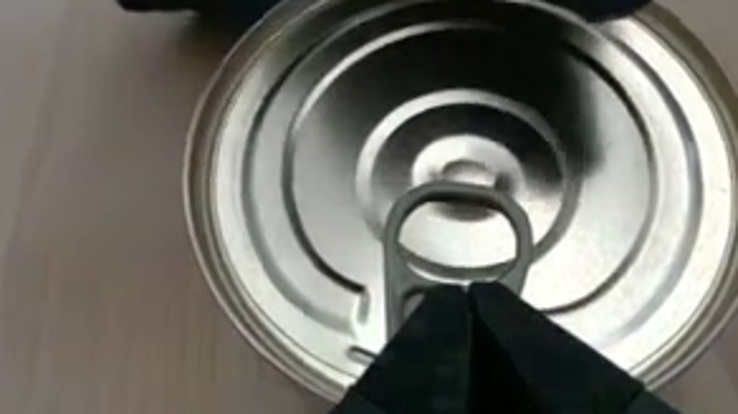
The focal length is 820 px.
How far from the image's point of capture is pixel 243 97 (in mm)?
130

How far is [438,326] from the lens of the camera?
89 millimetres

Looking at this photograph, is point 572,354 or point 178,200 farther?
point 178,200

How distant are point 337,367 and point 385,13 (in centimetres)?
6.0

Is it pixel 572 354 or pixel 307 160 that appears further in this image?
pixel 307 160

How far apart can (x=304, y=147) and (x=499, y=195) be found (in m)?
0.032

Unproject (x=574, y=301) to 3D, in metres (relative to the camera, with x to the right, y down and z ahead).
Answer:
(0.029, 0.013, 0.116)

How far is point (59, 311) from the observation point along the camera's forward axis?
6.20 inches

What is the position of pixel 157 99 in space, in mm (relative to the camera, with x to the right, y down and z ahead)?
(-50, -25, 194)

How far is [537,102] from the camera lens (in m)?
0.129

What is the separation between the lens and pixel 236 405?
0.462ft

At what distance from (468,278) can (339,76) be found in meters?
0.039

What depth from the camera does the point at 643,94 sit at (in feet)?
0.423

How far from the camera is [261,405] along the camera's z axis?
0.140 m

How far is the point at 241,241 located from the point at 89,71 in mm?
103

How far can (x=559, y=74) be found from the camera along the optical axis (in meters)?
0.131

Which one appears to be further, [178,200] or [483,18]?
[178,200]

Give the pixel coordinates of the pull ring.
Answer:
(458, 223)
